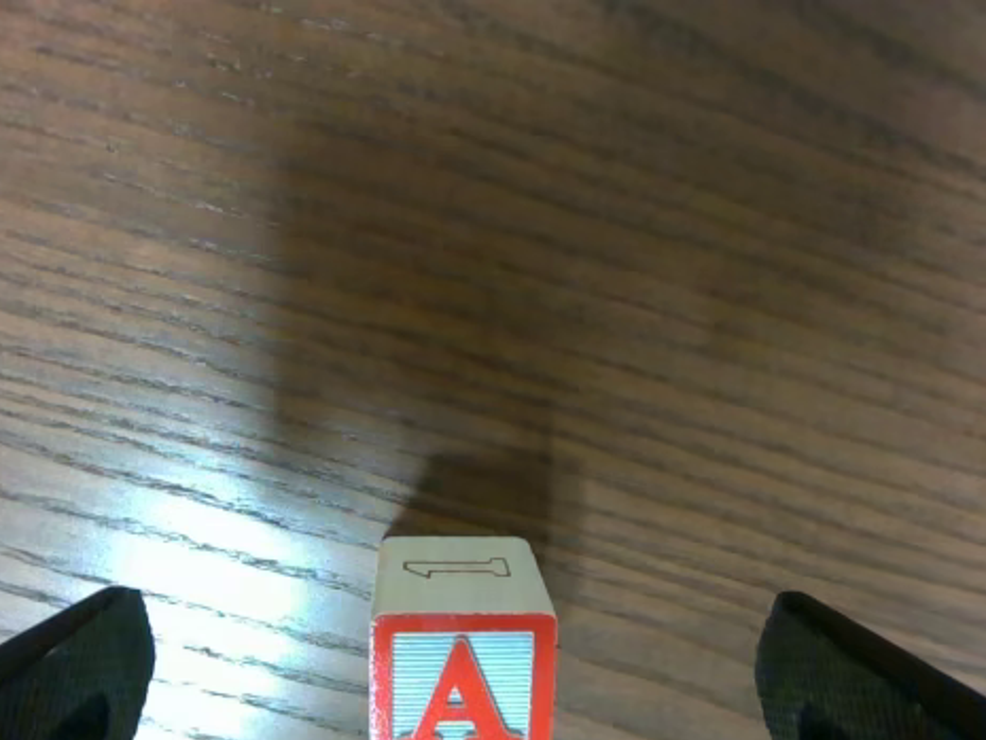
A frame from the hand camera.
[request] you're the gripper. is the block located at (465,615) less than 1.3 in from your fingertips?
[reply] yep
